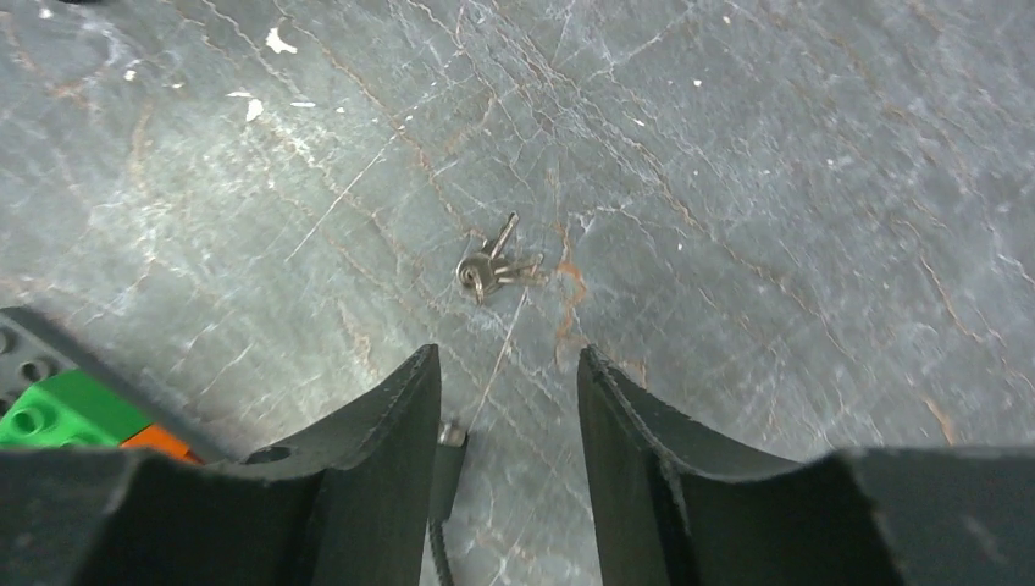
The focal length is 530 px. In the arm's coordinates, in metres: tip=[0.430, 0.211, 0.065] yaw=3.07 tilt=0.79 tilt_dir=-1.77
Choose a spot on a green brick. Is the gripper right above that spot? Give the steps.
Green brick: pixel (66, 414)
Going straight down, the gripper lands at: (493, 322)
Gap right in the picture: about -0.138 m
Gap up in the picture: about -0.023 m
Picture right, in the arm's axes = (cos(yaw), sin(yaw)) = (cos(3.07), sin(3.07)) = (-0.997, 0.072)
Picture up, in the arm's axes = (-sin(yaw), cos(yaw)) = (-0.072, -0.997)
Move = gap right * picture right + gap up * picture up = -0.138 * (-0.997, 0.072) + (-0.023) * (-0.072, -0.997) = (0.139, 0.013) m
Goal = tip + move = (0.430, 0.211) + (0.139, 0.013) = (0.569, 0.224) m
Length of the move = sqrt(0.139^2 + 0.013^2) = 0.140 m
Lined up (within 0.02 m)? 0.140 >= 0.02, so no
